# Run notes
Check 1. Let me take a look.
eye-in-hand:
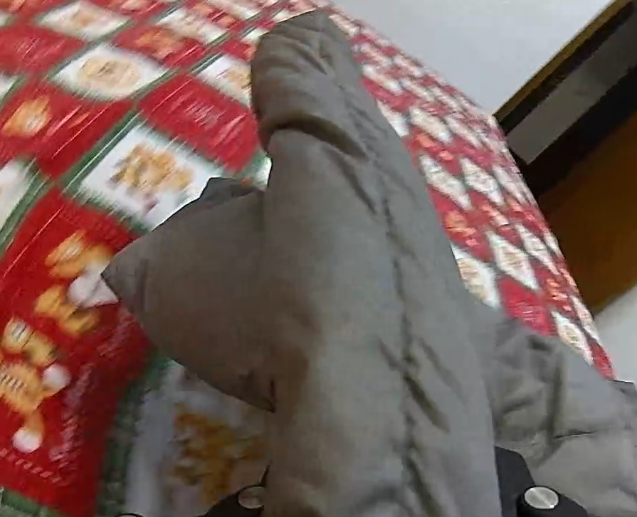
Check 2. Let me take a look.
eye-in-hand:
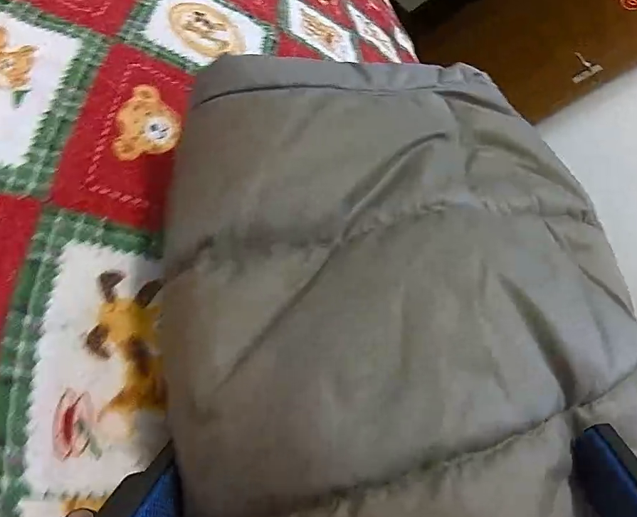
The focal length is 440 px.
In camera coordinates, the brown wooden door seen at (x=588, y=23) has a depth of 161cm.
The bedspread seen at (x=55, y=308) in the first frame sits 17cm from the camera.
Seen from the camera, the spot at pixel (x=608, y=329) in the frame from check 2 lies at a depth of 11cm.
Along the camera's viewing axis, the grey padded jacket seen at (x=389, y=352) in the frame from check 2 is 9cm out.
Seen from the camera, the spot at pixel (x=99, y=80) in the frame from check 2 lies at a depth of 15cm.
